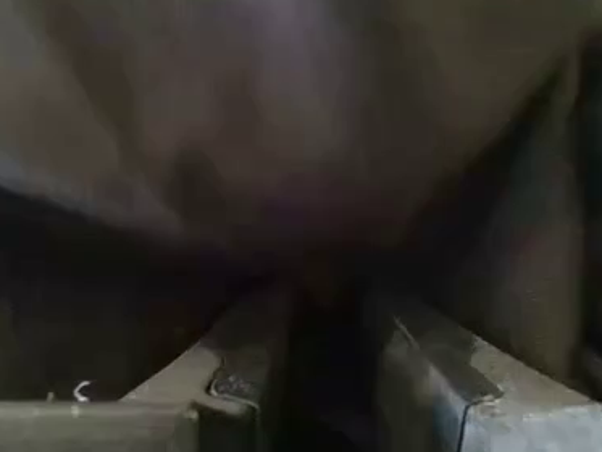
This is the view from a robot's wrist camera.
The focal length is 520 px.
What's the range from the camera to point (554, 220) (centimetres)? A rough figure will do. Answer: 10 cm
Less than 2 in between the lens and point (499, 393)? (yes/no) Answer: no
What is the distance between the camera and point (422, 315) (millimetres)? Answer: 84 mm
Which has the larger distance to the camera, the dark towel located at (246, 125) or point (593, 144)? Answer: point (593, 144)
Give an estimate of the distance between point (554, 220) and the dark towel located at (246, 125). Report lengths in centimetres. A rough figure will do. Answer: 6 cm
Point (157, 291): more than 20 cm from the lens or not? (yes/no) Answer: no
